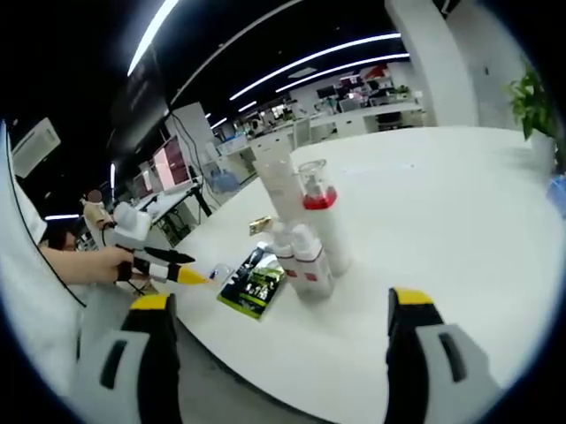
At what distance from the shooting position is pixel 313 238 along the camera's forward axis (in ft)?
0.652

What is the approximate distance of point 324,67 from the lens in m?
4.122

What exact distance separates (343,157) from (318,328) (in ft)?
2.218

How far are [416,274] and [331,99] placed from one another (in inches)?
203.28

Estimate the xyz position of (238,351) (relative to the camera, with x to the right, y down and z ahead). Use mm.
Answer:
(-59, 195, 198)

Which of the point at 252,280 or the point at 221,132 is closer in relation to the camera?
the point at 252,280

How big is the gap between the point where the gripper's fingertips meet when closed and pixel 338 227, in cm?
11.8

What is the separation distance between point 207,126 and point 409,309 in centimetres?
507.6

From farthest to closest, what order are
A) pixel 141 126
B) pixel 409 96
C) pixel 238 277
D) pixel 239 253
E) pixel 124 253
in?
pixel 409 96, pixel 141 126, pixel 239 253, pixel 238 277, pixel 124 253

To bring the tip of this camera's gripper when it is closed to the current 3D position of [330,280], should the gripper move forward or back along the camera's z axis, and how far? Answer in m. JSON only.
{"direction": "forward", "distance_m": 0.101}

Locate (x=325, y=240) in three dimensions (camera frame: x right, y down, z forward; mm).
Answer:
(56, 38, 230)

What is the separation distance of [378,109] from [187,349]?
290.7cm

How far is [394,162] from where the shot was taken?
505mm

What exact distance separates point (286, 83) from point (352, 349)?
19.391ft

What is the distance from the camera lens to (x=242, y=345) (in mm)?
204

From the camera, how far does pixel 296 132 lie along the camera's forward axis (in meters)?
1.871

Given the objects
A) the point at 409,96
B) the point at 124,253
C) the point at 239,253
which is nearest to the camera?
the point at 124,253

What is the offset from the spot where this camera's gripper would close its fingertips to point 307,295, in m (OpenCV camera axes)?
(0.026, 0.067, 0.119)

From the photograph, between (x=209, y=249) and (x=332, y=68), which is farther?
(x=332, y=68)

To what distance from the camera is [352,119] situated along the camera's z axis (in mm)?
1976

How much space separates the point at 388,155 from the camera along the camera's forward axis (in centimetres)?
57.3

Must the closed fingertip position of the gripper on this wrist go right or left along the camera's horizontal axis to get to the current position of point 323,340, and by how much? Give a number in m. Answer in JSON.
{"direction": "right", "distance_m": 0.039}

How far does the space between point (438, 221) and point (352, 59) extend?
5.951 meters

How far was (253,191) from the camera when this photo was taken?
2.509ft

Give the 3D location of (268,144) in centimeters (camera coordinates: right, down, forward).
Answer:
(-20.1, -103.8, 276.9)

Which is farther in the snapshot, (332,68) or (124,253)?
(332,68)

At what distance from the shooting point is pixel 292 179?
0.224m
